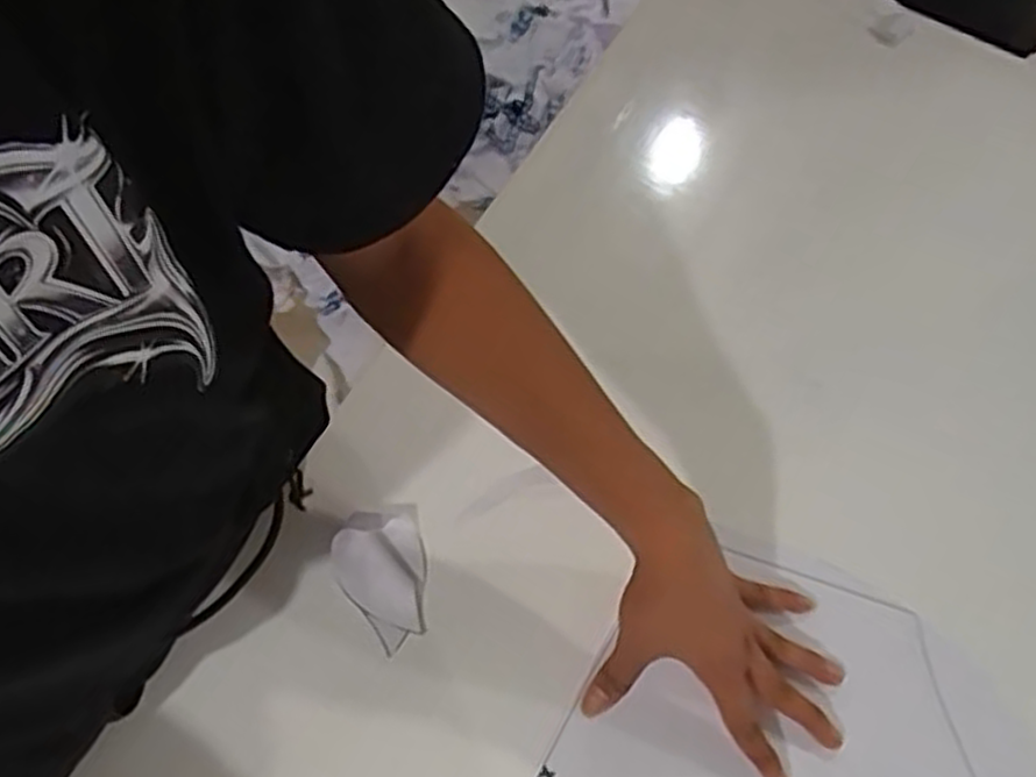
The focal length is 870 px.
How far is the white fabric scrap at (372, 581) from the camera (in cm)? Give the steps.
Edge pixels: (362, 510), (390, 657)
True span: about 9.7 cm
Span in pixels = sqrt((390 - 362)^2 + (657 - 510)^2) = 150 px
Distance = focal length * true span / span in pixels = 870 * 9.7 / 150 = 56.3 cm
